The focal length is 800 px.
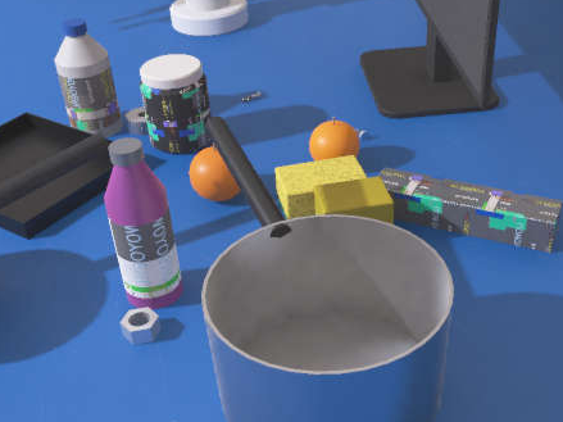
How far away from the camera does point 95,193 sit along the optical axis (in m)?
0.990

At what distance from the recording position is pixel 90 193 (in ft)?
3.226

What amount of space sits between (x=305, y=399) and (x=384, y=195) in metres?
0.329

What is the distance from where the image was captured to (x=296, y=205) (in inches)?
35.58

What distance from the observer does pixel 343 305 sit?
2.532 feet

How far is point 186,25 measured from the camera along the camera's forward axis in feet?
4.581

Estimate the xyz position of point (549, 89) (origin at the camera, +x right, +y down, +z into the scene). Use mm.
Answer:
(384, -174, 1158)

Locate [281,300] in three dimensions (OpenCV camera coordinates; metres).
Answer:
(0.000, 0.085, 0.758)

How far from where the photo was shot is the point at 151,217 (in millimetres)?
751

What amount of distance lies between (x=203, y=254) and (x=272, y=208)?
174 mm

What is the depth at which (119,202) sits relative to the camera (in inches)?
29.18

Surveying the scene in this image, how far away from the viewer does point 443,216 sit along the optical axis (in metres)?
0.877

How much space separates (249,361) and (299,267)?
0.184 meters

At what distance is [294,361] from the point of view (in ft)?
2.381

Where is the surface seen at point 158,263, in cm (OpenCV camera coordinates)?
(-11.9, 5.1, 77.9)
